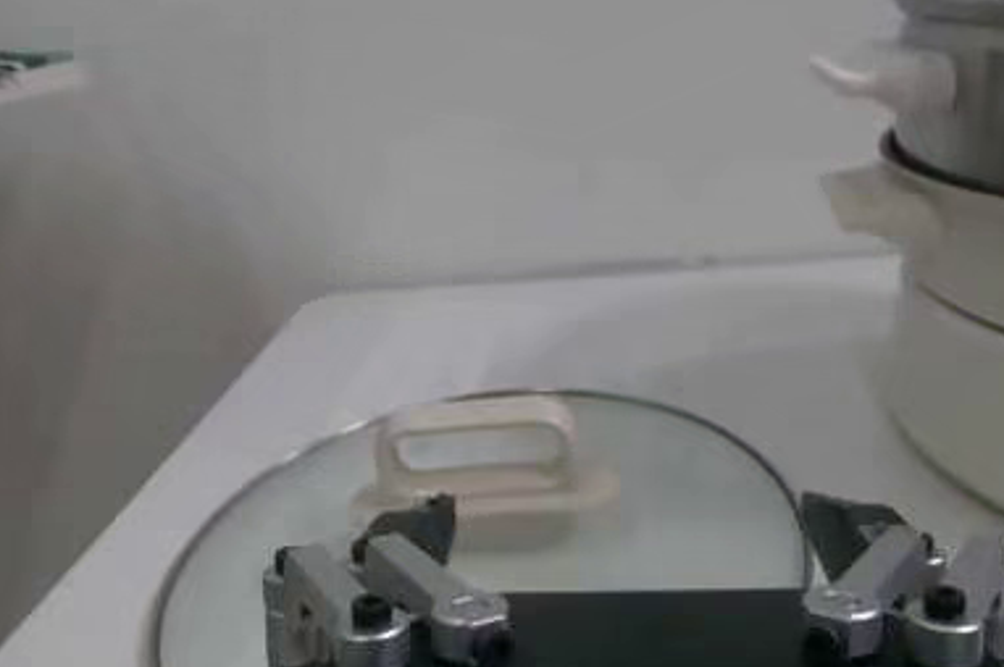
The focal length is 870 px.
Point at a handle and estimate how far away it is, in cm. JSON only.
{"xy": [908, 80], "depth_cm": 35.3}
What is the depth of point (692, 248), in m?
0.719
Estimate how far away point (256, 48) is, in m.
0.666
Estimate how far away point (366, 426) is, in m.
0.513
